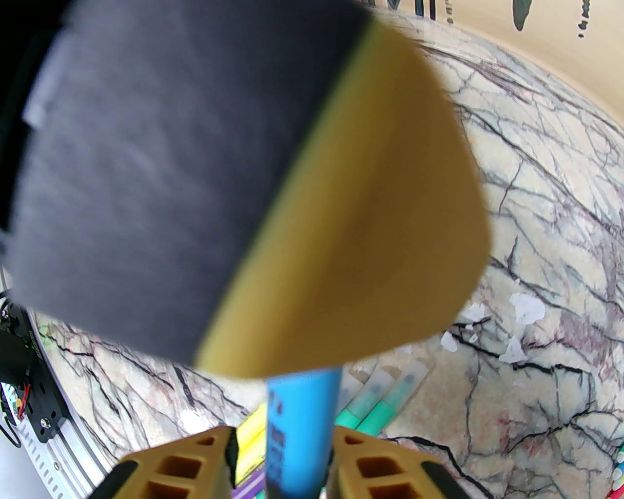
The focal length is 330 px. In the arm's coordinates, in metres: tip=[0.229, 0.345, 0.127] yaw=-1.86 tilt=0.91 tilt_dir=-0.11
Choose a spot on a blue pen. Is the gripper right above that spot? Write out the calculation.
Blue pen: pixel (295, 444)
Going straight down, the gripper lands at: (288, 415)
Offset right in the image: about 0.004 m
Offset up in the image: about -0.008 m
Image right, in the arm's axes = (cos(yaw), sin(yaw)) = (cos(-1.86), sin(-1.86)) = (-0.285, -0.958)
Image up, in the arm's axes = (-sin(yaw), cos(yaw)) = (0.958, -0.285)
Move = offset right * image right + offset up * image up = 0.004 * (-0.285, -0.958) + (-0.008) * (0.958, -0.285) = (-0.009, -0.002) m
Target = tip + move = (0.229, 0.345) + (-0.009, -0.002) = (0.220, 0.343) m
Length of the move = sqrt((-0.009)^2 + (-0.002)^2) = 0.009 m
Lined up (within 0.02 m)? 0.009 < 0.02, so yes
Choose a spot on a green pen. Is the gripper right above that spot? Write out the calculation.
Green pen: pixel (415, 373)
Going straight down, the gripper lands at: (288, 415)
Offset right in the image: about 0.060 m
Offset up in the image: about 0.012 m
Image right, in the arm's axes = (cos(yaw), sin(yaw)) = (cos(-1.86), sin(-1.86)) = (-0.285, -0.958)
Image up, in the arm's axes = (-sin(yaw), cos(yaw)) = (0.958, -0.285)
Move = offset right * image right + offset up * image up = 0.060 * (-0.285, -0.958) + 0.012 * (0.958, -0.285) = (-0.006, -0.061) m
Target = tip + move = (0.229, 0.345) + (-0.006, -0.061) = (0.223, 0.284) m
Length of the move = sqrt((-0.006)^2 + (-0.061)^2) = 0.061 m
Lined up (within 0.02 m)? 0.061 >= 0.02, so no
